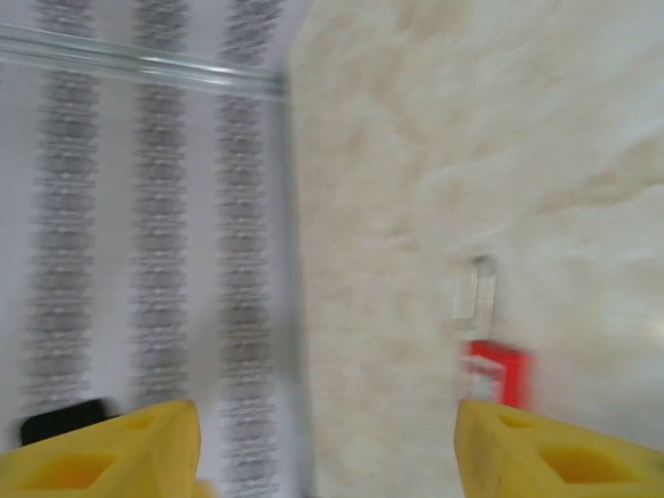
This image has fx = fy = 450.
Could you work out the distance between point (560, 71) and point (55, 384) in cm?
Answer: I'd say 68.4cm.
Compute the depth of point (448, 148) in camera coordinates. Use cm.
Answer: 34.8cm or so.
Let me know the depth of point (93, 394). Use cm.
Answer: About 62.1cm.
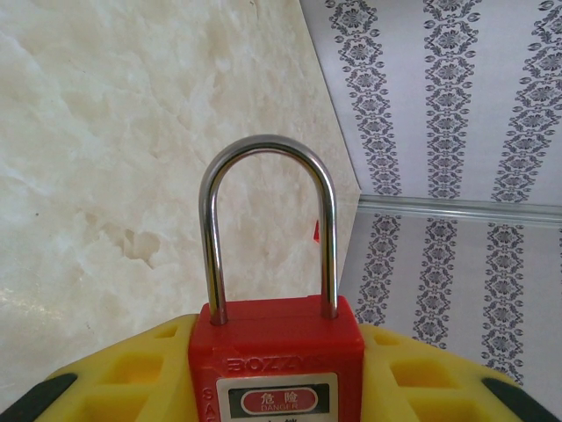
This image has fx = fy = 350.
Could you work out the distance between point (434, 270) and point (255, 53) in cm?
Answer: I'd say 65.0cm.
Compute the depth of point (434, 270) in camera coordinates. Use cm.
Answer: 81.1cm or so.
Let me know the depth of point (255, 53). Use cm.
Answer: About 41.3cm.
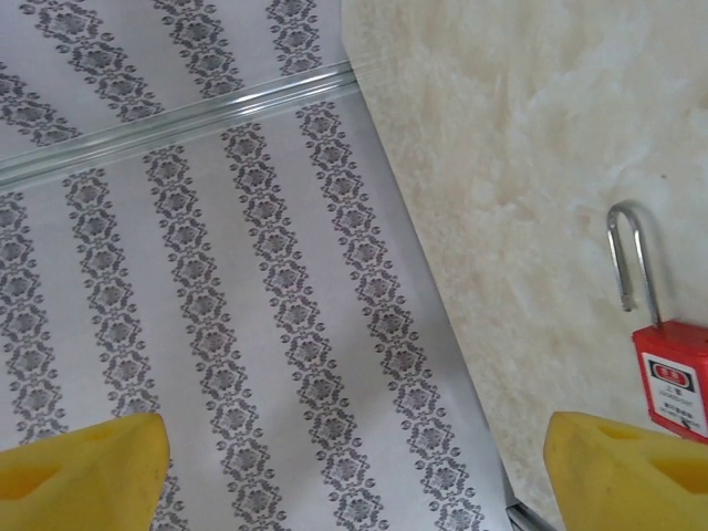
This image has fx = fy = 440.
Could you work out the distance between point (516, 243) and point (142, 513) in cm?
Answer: I'd say 30.5cm.
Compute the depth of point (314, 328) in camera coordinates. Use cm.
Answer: 67.5cm or so.
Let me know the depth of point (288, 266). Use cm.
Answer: About 69.5cm.
